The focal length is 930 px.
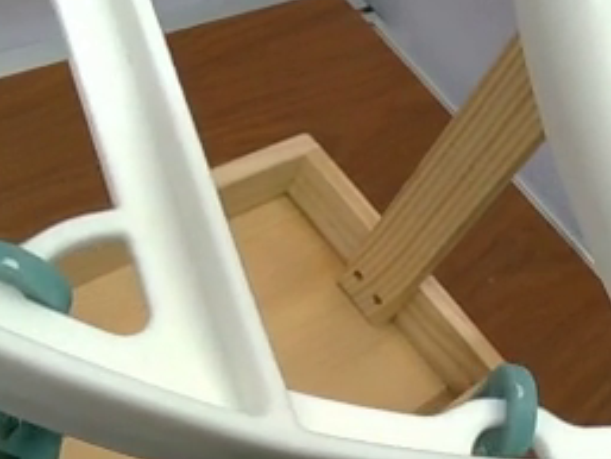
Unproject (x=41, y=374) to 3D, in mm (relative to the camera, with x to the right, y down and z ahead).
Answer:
(-27, 15, 99)

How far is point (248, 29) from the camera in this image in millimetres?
819

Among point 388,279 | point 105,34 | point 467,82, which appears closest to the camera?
point 105,34

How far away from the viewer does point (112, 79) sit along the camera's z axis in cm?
12.5

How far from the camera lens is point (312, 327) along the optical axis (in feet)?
2.112

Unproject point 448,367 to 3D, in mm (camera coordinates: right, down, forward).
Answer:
(100, 96, 640)

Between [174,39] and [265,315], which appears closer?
[265,315]

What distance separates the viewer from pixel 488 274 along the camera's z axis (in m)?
0.738

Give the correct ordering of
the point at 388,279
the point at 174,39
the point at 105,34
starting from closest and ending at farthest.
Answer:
the point at 105,34, the point at 388,279, the point at 174,39

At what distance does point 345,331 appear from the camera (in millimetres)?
651

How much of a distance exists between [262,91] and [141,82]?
0.659 metres

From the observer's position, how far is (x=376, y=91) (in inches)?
32.53

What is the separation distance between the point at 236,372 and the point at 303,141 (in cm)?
58.2

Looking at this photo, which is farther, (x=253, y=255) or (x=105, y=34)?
(x=253, y=255)

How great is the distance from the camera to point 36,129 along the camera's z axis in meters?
0.678

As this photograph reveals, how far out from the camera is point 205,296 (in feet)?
0.362

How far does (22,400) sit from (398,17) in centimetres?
85.7

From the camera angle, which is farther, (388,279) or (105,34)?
(388,279)

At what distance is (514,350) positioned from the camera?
0.698 m

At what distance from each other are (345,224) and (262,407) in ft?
1.872

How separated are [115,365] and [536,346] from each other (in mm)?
643

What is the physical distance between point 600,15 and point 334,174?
0.534 m

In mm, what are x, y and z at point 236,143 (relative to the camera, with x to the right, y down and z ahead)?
(-50, -64, 734)
